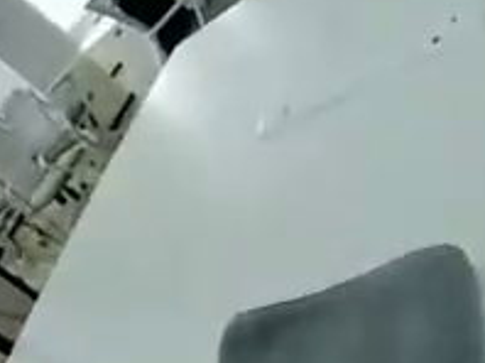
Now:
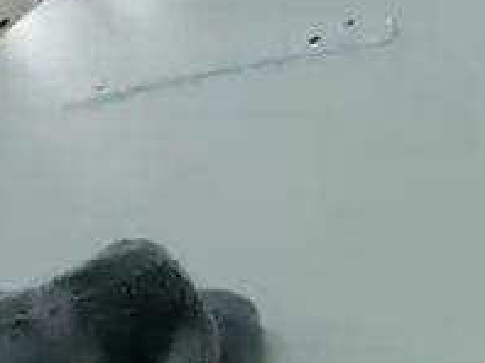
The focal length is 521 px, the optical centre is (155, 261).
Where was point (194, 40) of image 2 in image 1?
[342, 57]
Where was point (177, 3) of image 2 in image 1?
[303, 27]
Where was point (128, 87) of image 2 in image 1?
[307, 107]
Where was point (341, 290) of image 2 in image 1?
out of view
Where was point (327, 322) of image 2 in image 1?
out of view
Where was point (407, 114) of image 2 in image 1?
out of view
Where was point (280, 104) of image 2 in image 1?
[428, 95]
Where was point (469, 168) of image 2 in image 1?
out of view
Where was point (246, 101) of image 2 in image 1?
[404, 99]
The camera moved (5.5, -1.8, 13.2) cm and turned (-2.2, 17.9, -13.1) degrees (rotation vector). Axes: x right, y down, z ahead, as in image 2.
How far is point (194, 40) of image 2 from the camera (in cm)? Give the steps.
In image 1: (342, 57)
Lens distortion: too large to triangulate
Estimated depth: about 44.8 cm
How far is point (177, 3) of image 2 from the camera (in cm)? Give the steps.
In image 1: (303, 27)
Lens distortion: too large to triangulate
Estimated depth: about 56.7 cm
